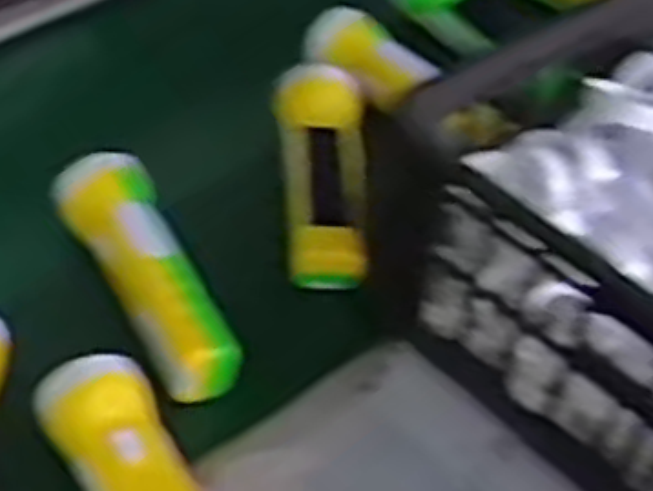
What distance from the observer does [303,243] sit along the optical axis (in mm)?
721

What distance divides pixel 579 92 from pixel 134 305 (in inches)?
11.68

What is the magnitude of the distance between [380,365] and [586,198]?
0.154 m

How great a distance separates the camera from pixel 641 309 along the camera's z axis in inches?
21.60

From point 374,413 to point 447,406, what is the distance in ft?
0.136

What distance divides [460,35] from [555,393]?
36.3 centimetres

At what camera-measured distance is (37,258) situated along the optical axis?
970 mm

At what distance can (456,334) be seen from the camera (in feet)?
2.245

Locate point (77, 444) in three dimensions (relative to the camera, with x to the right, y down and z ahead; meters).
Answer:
(-0.123, 0.098, 0.589)

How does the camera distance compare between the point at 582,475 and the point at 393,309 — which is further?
the point at 393,309

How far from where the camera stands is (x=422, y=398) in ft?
2.189

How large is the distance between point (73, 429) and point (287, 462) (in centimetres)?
11.6

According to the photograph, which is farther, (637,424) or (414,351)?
(414,351)

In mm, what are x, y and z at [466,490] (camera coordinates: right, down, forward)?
(71, 125, 617)

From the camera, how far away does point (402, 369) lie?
0.675m

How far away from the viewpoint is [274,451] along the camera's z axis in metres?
0.641

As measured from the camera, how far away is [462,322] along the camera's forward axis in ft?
2.235

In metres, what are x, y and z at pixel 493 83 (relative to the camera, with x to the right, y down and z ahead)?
(0.108, -0.105, 0.804)

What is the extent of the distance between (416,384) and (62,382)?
195mm

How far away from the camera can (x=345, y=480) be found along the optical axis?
2.044 feet
